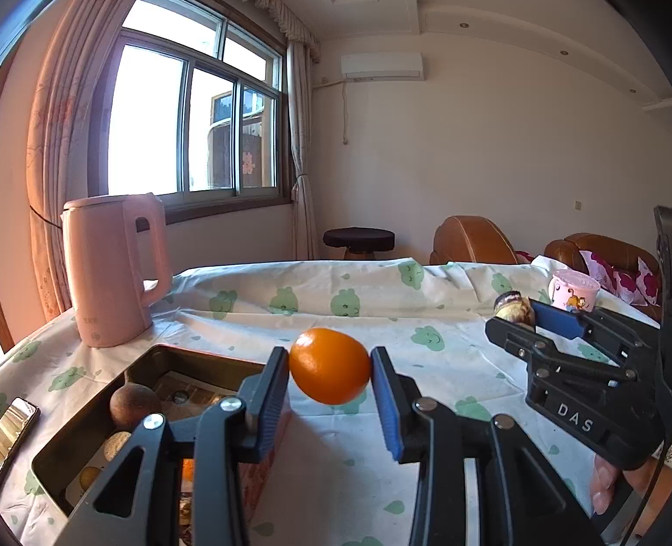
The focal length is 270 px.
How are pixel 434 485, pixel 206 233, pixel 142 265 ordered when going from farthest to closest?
1. pixel 206 233
2. pixel 142 265
3. pixel 434 485

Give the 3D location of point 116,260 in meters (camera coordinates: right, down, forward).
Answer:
(-0.305, -0.022, 0.277)

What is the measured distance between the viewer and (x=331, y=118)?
2346 millimetres

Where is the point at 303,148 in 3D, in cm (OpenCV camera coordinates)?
(-28.2, -110.8, 217.0)

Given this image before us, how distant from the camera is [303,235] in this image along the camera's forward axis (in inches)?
93.62

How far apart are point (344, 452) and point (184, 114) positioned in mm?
1639

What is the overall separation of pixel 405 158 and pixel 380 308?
90.09 inches

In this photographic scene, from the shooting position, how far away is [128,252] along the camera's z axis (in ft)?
0.967

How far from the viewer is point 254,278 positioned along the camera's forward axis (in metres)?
0.412

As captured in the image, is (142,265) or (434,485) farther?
(142,265)

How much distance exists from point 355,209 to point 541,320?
2.486 m

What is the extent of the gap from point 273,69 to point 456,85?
1750mm

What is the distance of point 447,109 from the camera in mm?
2020

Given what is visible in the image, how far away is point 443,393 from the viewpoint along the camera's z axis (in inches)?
8.85

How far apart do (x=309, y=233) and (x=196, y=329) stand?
2103 millimetres

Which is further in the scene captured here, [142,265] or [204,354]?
[142,265]

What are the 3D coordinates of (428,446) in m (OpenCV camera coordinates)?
(0.026, 0.047, 0.059)

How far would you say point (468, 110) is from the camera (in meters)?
1.960

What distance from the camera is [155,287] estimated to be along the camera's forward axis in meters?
0.332

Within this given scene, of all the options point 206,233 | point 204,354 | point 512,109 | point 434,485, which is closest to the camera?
point 434,485

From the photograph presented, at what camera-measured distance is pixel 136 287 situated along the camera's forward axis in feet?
1.033

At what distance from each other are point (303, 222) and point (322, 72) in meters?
1.649

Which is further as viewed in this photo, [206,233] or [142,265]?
[206,233]
